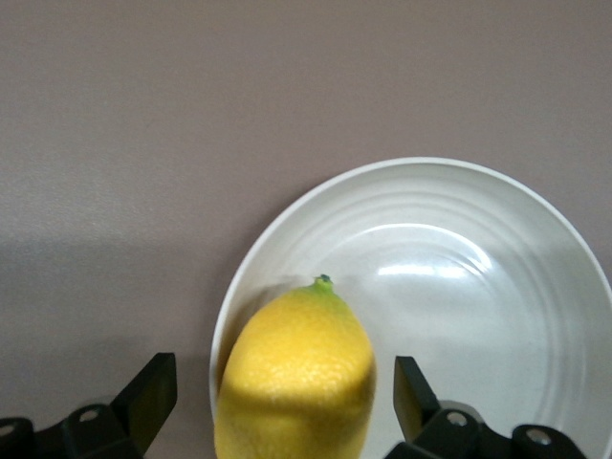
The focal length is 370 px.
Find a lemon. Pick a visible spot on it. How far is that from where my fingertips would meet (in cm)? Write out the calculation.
Where the fingertips would meet: pixel (285, 373), depth ≈ 16.4 cm
Lemon: pixel (296, 378), depth ≈ 12.6 cm
Forward = object depth − fingertip depth = 12.6 − 16.4 = -3.8 cm
Right of the fingertips ≈ 0.6 cm
Down from the fingertips ≈ -1.3 cm
Straight-line distance = √(forward² + right² + down²) = √((-3.8)² + 0.6² + (-1.3)²) = 4.1 cm
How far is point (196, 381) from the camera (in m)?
0.180
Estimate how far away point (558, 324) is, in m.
0.187
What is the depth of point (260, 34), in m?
0.189
